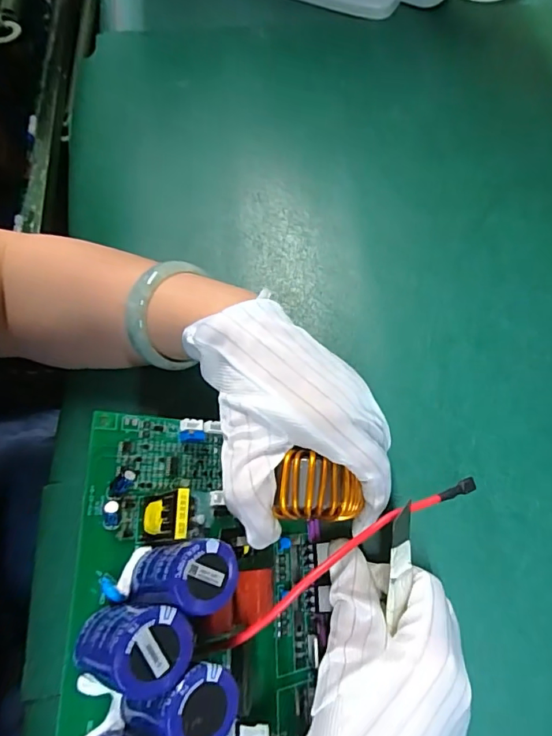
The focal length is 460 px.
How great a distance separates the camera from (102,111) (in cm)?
44.6

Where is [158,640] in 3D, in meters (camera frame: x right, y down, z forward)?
(-0.041, 0.104, 0.188)

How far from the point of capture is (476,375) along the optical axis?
0.326m

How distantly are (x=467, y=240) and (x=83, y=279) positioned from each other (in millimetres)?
295

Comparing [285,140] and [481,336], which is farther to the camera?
[285,140]

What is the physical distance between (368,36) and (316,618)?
1.774 feet

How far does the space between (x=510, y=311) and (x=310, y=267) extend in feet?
0.549

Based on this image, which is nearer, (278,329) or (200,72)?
(278,329)

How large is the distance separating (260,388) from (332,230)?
0.199m

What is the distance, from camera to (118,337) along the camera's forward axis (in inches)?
12.47

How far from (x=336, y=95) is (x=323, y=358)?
310mm

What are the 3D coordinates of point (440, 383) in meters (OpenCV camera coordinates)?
(0.127, 0.011, 0.327)

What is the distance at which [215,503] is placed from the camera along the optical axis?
0.268 metres

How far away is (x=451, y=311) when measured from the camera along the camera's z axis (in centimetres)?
34.6

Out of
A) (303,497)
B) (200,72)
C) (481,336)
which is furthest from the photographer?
(200,72)

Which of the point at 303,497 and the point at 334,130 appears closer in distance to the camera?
the point at 303,497

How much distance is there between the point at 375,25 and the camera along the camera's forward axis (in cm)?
47.2

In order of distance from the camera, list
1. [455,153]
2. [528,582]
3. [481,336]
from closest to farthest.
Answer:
[528,582] → [481,336] → [455,153]

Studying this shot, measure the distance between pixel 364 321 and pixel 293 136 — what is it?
7.88 inches

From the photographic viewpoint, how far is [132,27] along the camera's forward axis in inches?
19.32

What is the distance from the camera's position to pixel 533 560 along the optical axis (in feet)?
0.902

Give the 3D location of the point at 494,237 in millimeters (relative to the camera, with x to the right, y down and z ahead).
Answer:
(193, -115, 367)

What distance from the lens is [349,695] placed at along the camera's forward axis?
20.8 cm
